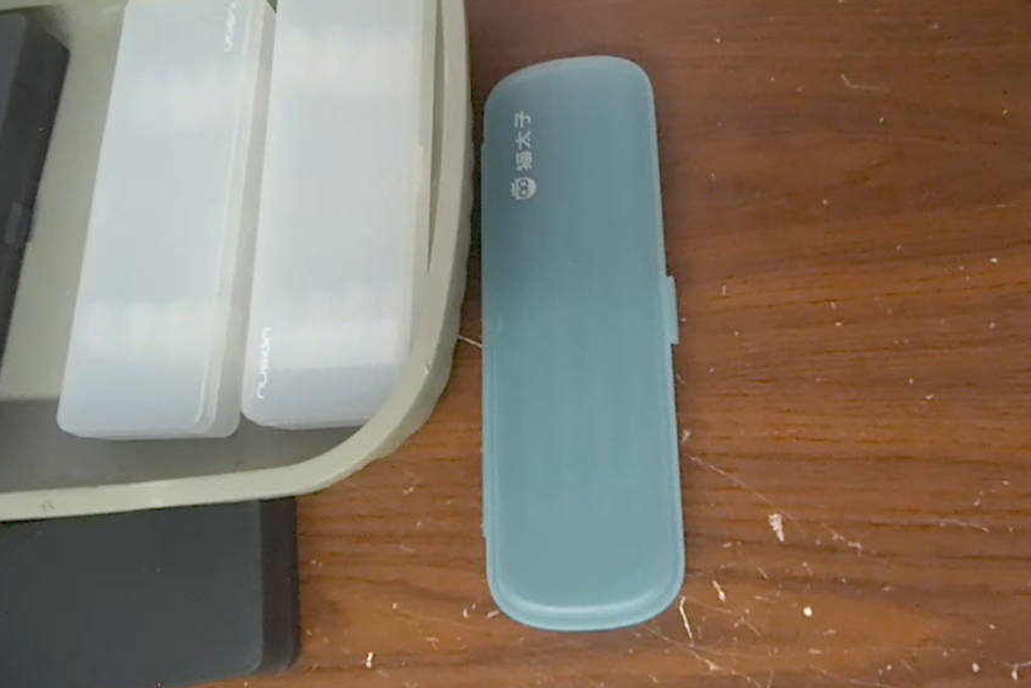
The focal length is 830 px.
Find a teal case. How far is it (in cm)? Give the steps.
Location: (582, 497)
Opposite edges: (569, 59), (587, 629)
Size in the image = √((587 − 569)² + (629 − 59)²) = 570 px
True size ≈ 21.8 cm
Depth = focal length × true size / size in the image = 830 × 21.8 / 570 = 31.7 cm
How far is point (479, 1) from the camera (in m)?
0.399
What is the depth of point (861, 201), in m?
0.341
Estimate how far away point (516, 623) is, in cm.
32.2
